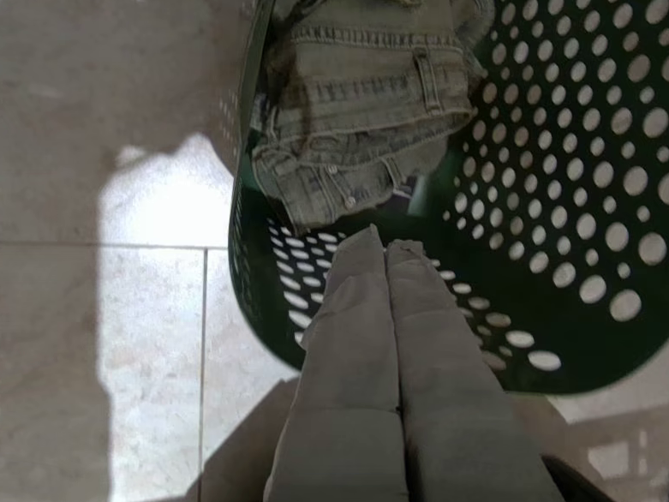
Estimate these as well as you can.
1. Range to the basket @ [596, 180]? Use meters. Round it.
Approximately 0.41 meters
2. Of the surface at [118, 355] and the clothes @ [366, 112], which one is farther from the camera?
The surface at [118, 355]
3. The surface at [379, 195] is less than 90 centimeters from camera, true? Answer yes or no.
Yes
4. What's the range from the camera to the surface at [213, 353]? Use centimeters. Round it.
Approximately 61 centimeters
